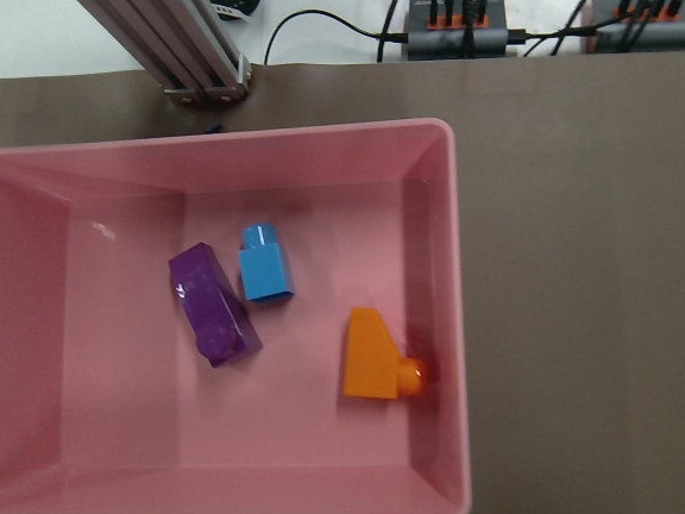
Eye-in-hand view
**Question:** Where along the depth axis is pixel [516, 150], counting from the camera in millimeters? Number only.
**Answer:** 419

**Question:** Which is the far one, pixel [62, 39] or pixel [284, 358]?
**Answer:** pixel [62, 39]

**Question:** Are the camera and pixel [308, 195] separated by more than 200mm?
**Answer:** Yes

